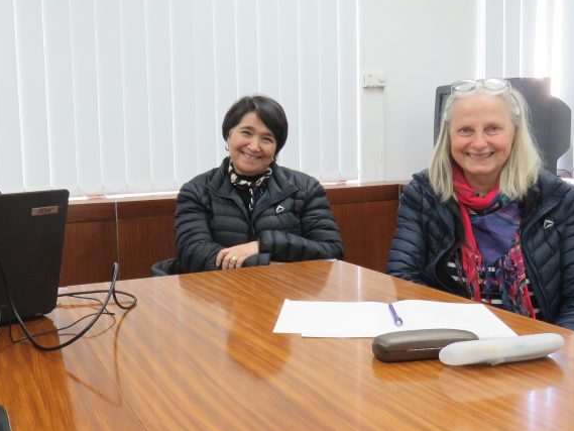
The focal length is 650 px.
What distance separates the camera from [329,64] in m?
3.23

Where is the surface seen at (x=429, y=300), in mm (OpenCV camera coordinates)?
(284, 170, 1346)

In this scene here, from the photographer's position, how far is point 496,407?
32.5 inches

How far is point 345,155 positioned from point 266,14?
2.66 ft

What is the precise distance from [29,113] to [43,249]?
1.71 meters

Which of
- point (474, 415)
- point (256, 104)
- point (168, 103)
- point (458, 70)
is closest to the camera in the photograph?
point (474, 415)

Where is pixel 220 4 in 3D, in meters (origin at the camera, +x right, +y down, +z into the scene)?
(-0.31, -0.97, 2.93)

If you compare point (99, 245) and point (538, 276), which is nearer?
point (538, 276)

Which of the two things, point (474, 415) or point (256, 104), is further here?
point (256, 104)

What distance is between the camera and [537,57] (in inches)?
130

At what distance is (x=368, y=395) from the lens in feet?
2.82

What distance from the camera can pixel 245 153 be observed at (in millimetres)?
2361

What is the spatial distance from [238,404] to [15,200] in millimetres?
494

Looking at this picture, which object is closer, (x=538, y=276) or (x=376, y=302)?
(x=376, y=302)

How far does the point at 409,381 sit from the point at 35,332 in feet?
2.10

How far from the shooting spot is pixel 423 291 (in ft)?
4.72

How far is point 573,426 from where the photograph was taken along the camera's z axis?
2.53 feet

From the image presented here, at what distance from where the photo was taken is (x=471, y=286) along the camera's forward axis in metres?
1.80

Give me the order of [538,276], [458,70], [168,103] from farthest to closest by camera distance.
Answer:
1. [458,70]
2. [168,103]
3. [538,276]

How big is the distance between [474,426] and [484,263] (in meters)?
1.09

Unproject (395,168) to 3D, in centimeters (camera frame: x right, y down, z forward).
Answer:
(57, -25, 349)

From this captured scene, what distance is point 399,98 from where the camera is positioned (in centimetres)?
346

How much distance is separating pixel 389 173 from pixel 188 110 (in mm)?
1163
